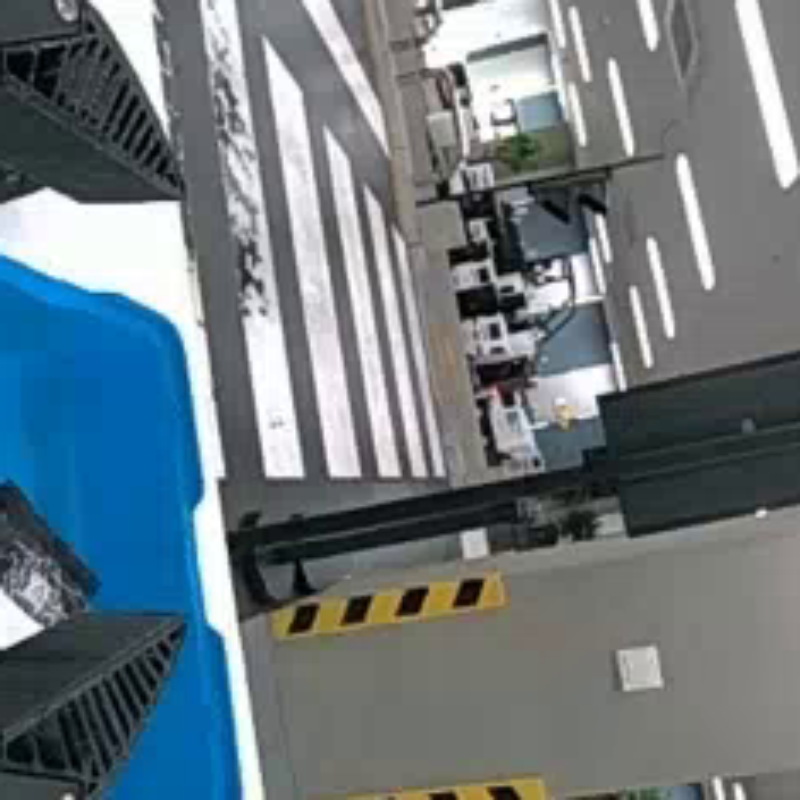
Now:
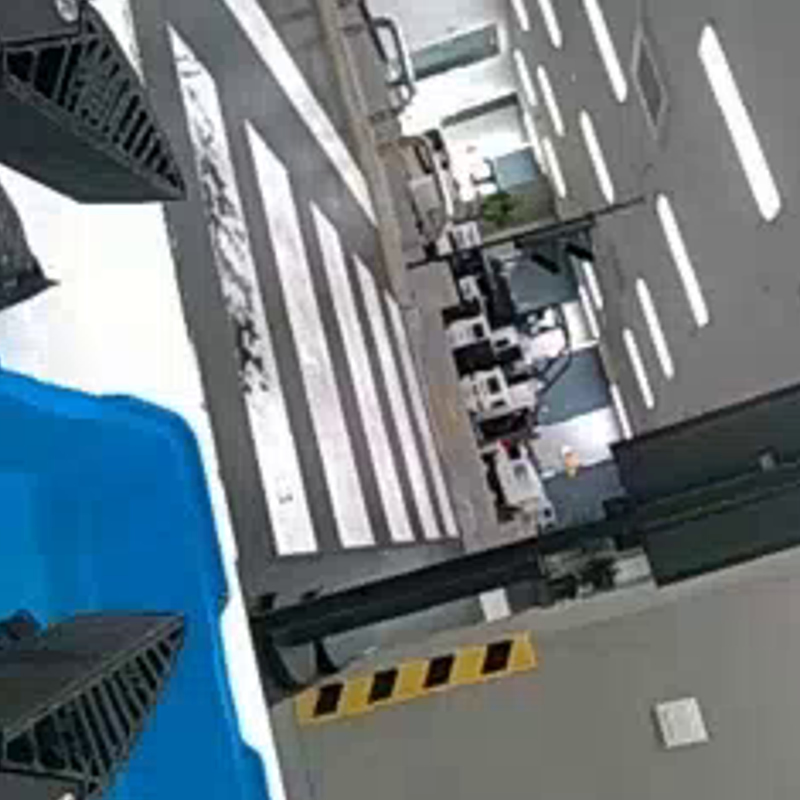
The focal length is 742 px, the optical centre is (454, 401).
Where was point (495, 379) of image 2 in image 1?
[496, 325]
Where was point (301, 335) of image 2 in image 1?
[304, 261]
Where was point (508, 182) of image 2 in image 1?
[529, 125]
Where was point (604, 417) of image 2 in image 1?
[602, 372]
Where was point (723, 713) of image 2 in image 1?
[679, 663]
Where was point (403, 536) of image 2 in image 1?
[390, 472]
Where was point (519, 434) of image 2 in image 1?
[515, 381]
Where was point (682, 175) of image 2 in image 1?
[705, 134]
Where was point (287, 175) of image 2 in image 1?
[302, 95]
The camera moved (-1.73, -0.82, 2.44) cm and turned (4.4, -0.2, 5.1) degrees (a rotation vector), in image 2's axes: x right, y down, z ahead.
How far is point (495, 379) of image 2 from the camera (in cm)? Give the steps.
In image 1: (496, 325)
Lens distortion: small
Corrected for the turn = (496, 325) rotated by (-4.4, 0.2, -5.1) degrees = (494, 379)
Shift in x = 494 - 495 = -1 px, too small to triangulate
Depth ≈ 975.1 cm
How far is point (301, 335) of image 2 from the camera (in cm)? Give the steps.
In image 1: (304, 261)
Lens distortion: small
Corrected for the turn = (304, 261) rotated by (-4.4, 0.2, -5.1) degrees = (299, 333)
Shift in x = 299 - 301 = -2 px, too small to triangulate
Depth ≈ 354.3 cm
